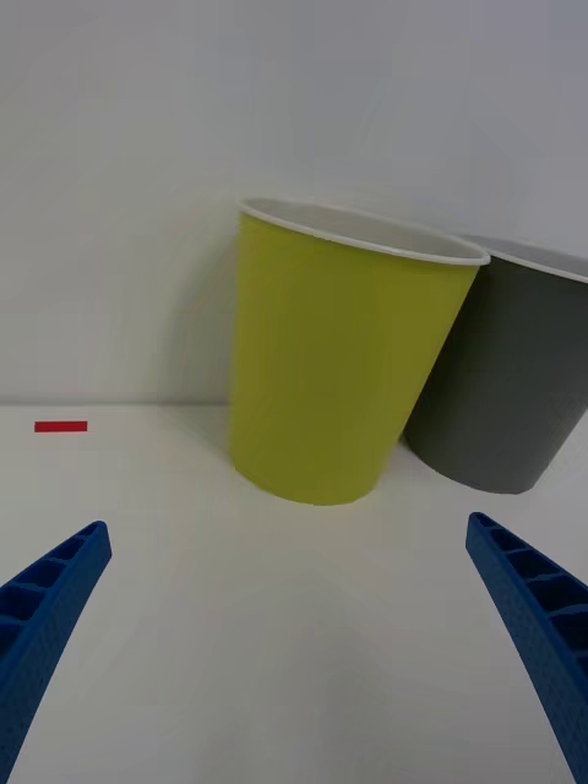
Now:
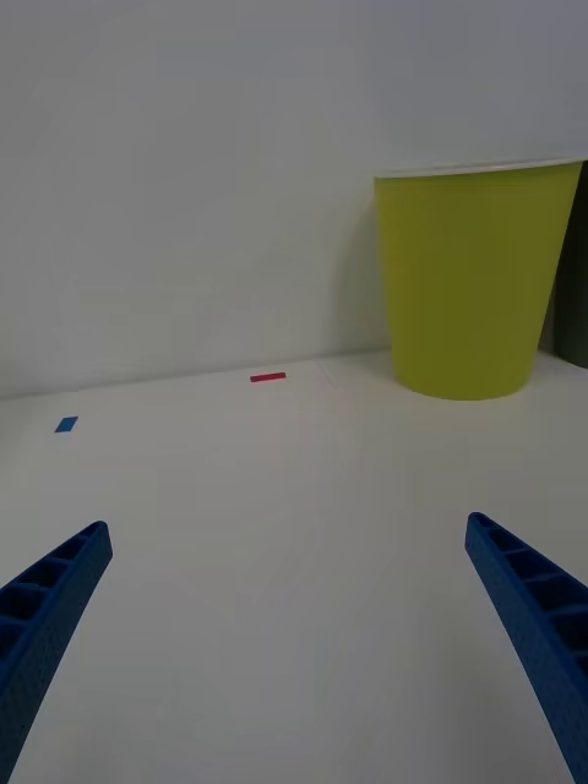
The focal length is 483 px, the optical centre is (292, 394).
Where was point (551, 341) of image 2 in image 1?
[401, 426]
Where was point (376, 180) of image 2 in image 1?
[244, 216]
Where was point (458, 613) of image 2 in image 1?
out of view
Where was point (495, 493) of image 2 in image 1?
[328, 683]
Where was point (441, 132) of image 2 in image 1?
[329, 170]
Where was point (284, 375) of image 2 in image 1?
[85, 427]
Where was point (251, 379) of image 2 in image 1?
[36, 426]
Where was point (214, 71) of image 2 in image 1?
out of view
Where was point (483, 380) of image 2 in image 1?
[329, 484]
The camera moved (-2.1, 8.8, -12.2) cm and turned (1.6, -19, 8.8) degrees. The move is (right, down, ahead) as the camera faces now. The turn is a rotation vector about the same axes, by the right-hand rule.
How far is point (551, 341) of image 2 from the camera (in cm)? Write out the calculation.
In image 1: (401, 426)
Lens distortion: small
With the camera's turn undone = (401, 426) rotated by (-1.6, 19, -8.8) degrees = (596, 412)
Disparity in y = 412 - 341 = 71 px
Pixels from centre = 412 - 394 = 18 px
Depth = (focal length * move down - pixels from centre * move ahead) / disparity = (483 * 8.8 - 18 * (-12.2)) / 71 = (4250.4 - (-219.6)) / 71 = 4470 / 71 = 63.0 cm
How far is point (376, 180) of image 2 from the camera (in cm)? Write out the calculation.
In image 1: (244, 216)
Lens distortion: small
With the camera's turn undone = (244, 216) rotated by (-1.6, 19, -8.8) degrees = (379, 226)
Disparity in y = 226 - 180 = 46 px
Pixels from centre = 226 - 394 = -168 px
Depth = (focal length * move down - pixels from centre * move ahead) / disparity = (483 * 8.8 - (-168) * (-12.2)) / 46 = (4250.4 - 2049.6) / 46 = 2200.8 / 46 = 47.8 cm
